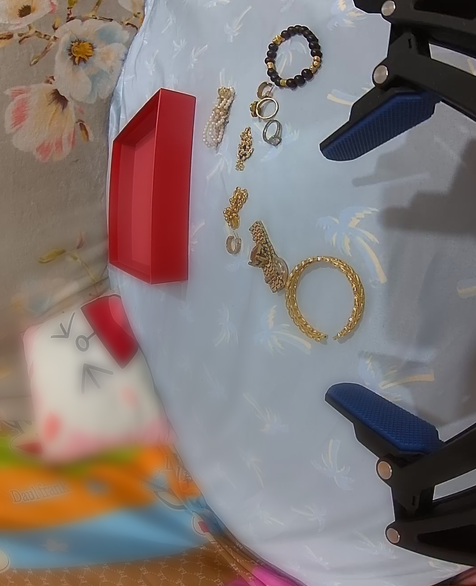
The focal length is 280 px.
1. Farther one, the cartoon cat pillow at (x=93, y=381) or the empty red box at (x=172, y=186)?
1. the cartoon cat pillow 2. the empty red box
1. the cartoon cat pillow
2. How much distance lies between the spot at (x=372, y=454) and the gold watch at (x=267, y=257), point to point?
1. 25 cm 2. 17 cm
2. 17 cm
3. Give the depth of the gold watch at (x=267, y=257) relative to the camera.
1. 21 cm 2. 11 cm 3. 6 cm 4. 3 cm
1. 21 cm
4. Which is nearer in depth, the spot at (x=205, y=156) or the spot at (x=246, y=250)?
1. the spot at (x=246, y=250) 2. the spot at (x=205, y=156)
1. the spot at (x=246, y=250)
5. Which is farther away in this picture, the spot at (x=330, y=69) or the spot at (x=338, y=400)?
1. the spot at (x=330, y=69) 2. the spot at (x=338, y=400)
1. the spot at (x=330, y=69)
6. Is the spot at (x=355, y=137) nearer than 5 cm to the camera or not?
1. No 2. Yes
1. No
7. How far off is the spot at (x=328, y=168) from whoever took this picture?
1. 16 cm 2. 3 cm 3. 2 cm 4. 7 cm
1. 16 cm
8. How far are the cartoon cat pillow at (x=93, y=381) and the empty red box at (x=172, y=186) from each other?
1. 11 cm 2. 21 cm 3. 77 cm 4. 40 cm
4. 40 cm
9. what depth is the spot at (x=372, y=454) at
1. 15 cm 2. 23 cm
1. 15 cm
